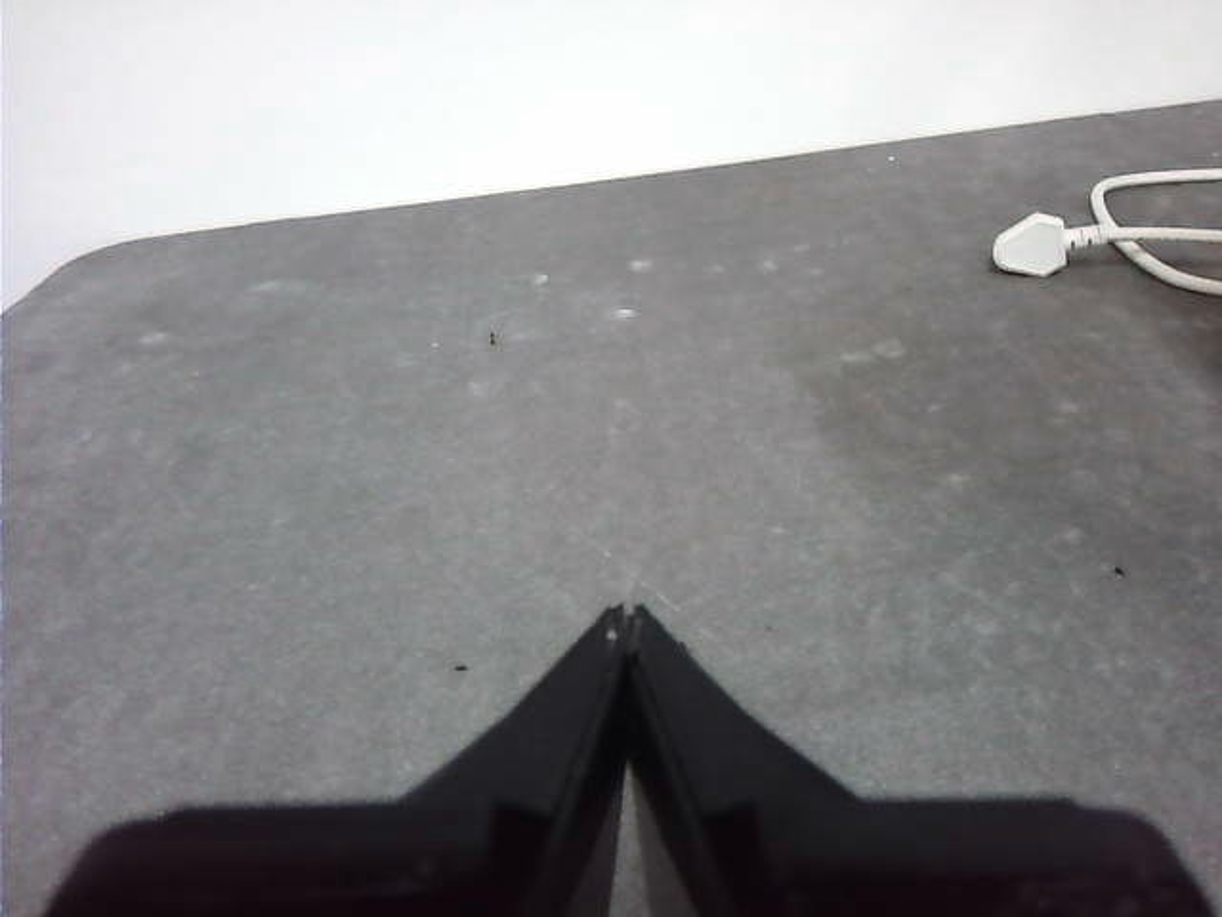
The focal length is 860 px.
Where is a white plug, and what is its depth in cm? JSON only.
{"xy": [1033, 247], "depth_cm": 48.1}
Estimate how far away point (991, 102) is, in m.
0.72
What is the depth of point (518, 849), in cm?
6.3
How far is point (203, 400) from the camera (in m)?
0.46
